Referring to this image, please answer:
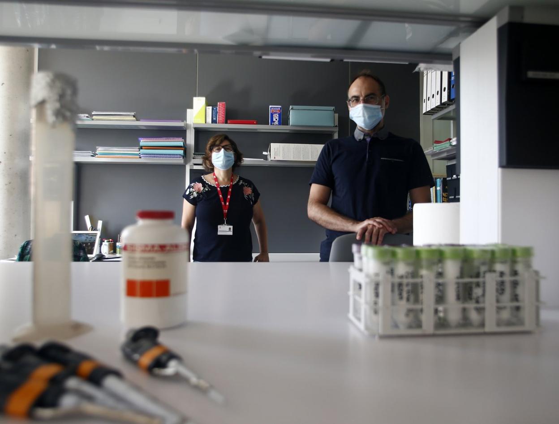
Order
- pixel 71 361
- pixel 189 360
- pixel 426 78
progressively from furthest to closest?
pixel 426 78, pixel 189 360, pixel 71 361

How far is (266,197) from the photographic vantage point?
3807mm

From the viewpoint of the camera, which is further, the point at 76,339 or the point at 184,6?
the point at 184,6

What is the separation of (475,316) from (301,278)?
1.51 feet

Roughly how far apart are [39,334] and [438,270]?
0.52 meters

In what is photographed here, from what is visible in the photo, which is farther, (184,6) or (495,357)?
(184,6)

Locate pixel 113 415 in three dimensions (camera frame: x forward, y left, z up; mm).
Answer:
(292, 122, -149)

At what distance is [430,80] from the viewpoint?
11.6ft

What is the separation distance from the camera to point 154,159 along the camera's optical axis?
3.45m

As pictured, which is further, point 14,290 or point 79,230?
point 79,230

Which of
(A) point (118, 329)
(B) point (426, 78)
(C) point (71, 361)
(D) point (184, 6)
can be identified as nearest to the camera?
(C) point (71, 361)

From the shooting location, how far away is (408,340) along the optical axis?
521 millimetres

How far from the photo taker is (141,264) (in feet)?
1.72

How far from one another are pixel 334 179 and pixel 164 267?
1.65 m

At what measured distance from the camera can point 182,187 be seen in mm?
3744

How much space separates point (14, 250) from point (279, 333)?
3.35 metres

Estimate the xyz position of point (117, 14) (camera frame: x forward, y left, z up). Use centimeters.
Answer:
(77, 31, 38)

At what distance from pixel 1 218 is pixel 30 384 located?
3.40 metres

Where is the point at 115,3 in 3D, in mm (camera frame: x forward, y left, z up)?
(729, 301, 382)

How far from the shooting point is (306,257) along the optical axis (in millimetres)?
3740

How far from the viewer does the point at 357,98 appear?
2.03m

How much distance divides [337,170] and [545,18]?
54.3 inches

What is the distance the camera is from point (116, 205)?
3.69 meters
